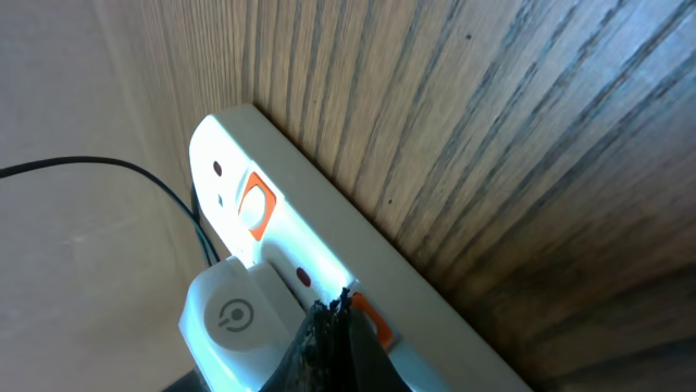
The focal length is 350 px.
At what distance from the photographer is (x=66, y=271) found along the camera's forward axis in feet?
1.66

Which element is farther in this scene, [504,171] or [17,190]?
[17,190]

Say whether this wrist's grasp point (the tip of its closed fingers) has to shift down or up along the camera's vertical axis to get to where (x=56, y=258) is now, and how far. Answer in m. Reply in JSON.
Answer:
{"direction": "down", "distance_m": 0.053}

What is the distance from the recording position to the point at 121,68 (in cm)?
31.5

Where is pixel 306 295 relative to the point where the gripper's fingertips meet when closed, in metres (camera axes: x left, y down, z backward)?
(0.012, -0.003, -0.017)

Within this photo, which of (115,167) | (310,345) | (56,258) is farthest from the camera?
(56,258)

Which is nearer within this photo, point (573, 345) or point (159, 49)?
point (573, 345)

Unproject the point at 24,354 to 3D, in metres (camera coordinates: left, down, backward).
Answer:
(0.529, 0.264, -0.578)

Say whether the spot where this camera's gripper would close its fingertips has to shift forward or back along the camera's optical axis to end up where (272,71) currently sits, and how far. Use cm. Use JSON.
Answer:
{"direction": "forward", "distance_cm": 2.8}

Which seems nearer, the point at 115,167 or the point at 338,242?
the point at 338,242

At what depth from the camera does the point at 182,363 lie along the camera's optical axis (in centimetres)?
105.5

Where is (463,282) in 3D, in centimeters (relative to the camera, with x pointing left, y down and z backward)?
(-3.1, 2.3, -9.3)

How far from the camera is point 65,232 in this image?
456 millimetres

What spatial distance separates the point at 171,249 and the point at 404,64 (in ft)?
2.08

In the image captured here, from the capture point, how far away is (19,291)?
0.48m

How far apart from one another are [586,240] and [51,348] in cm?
82.5

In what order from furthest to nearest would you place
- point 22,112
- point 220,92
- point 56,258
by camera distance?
point 56,258 → point 22,112 → point 220,92

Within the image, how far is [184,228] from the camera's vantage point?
1.309 ft

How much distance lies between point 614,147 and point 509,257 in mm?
33

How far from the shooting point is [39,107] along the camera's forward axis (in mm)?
333

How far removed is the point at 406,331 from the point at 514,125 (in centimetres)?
5.7

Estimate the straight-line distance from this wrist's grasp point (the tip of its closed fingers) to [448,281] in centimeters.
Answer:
3.1

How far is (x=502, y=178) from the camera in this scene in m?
0.07

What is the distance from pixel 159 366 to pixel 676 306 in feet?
3.81

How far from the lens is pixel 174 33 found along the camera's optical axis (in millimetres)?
179

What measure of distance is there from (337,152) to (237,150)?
3.7cm

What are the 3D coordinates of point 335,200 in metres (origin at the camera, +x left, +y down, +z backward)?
(0.003, 0.002, -0.116)
